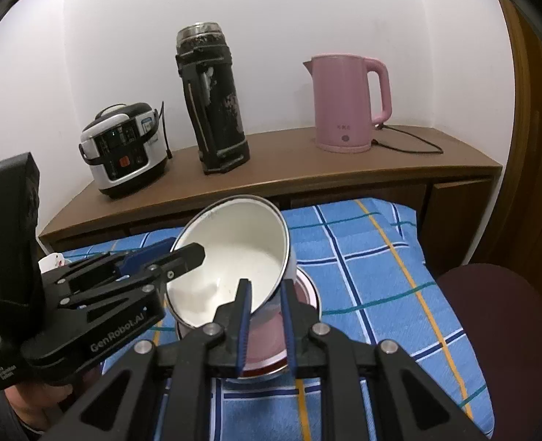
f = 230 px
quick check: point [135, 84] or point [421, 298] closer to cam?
I'd say point [421, 298].
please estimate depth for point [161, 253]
That's 0.170 m.
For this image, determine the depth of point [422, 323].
It's roughly 0.190 m from the lens.
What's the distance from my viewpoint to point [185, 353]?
Roughly 0.062 m.
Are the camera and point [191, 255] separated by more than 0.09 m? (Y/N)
Y
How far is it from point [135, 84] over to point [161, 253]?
Around 0.737 m.
